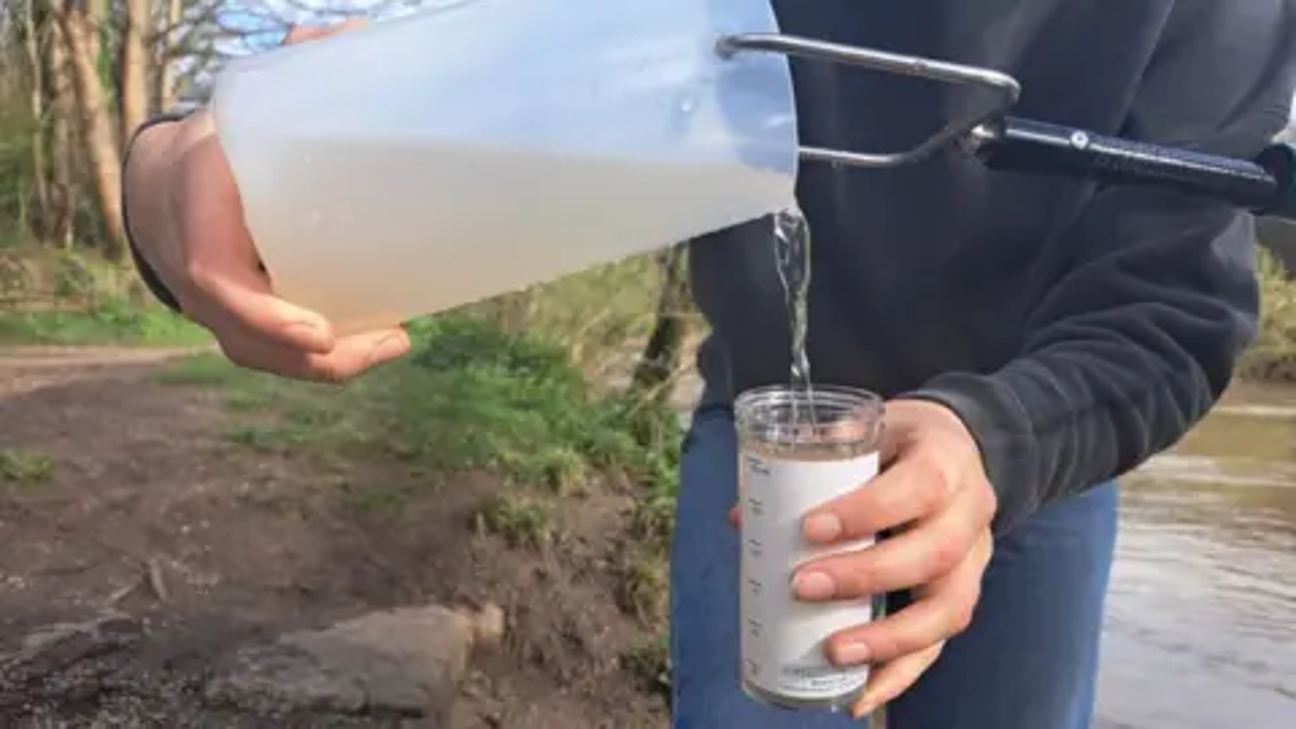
Prompt: What depth would a depth sensor at the camera report for the metal clamp? (Unit: centimeters) Digits only.
Response: 78.2

